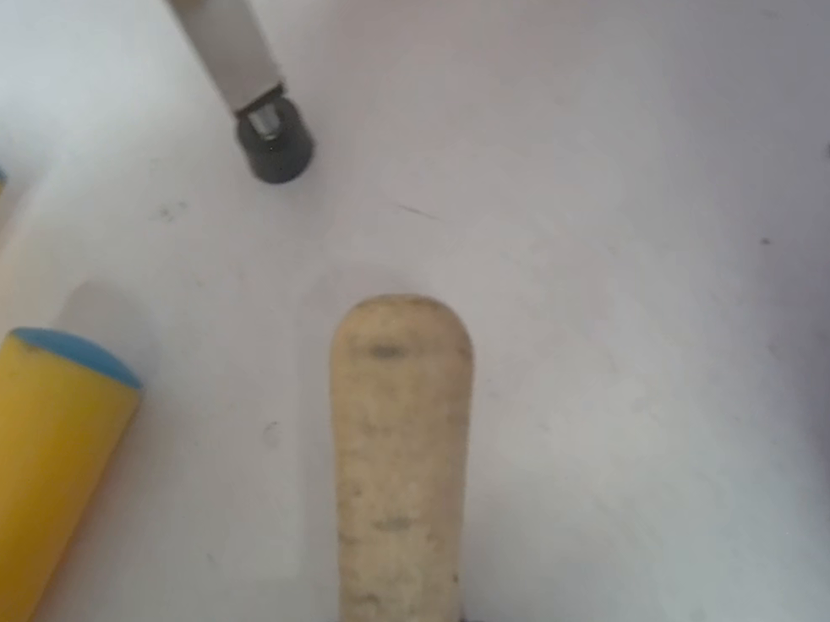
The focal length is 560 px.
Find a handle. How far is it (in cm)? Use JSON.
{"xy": [403, 351], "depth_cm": 7.5}
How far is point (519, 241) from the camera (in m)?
0.117
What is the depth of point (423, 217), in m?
0.122
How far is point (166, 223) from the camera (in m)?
0.132
